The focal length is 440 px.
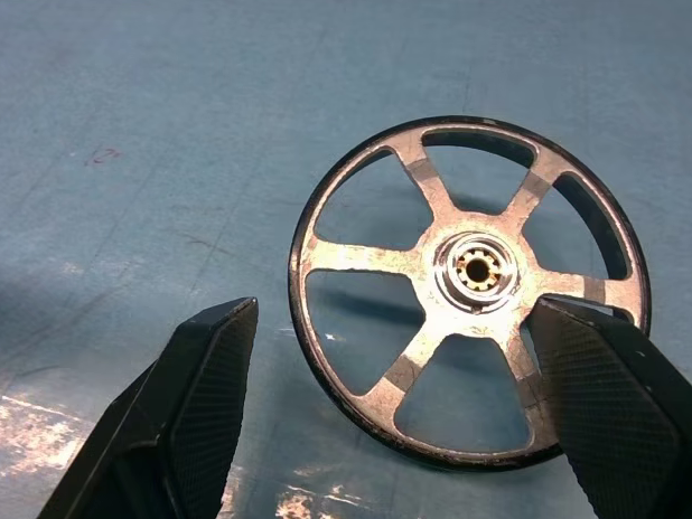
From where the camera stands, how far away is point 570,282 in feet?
0.333

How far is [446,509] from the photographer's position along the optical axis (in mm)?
110

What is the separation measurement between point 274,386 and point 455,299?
0.185ft

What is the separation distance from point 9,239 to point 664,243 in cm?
22.2

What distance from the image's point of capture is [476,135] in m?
0.113

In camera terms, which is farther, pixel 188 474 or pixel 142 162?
pixel 142 162

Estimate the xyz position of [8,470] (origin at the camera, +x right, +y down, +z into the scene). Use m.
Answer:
(-0.089, 0.055, 0.114)

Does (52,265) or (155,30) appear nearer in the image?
(52,265)

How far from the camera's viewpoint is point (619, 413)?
7.1 cm

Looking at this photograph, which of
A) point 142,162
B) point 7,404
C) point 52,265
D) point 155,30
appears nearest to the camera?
point 7,404

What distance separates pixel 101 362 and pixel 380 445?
0.084 m

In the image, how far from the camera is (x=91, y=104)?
189 millimetres

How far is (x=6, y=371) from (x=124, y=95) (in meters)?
0.123

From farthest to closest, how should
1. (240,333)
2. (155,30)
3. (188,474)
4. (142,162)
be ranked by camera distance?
(155,30) → (142,162) → (240,333) → (188,474)

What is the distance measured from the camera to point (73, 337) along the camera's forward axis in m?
0.133

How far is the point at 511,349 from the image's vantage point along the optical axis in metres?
0.098

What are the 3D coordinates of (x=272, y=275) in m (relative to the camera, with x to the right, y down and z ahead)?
(-0.024, 0.005, 0.142)

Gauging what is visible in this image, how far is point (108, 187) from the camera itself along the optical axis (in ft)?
0.537

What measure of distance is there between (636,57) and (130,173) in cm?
22.2

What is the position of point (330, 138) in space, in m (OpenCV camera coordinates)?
(-0.006, -0.048, 0.175)

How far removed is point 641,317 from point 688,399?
0.040 metres

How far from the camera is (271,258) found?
14.6 centimetres
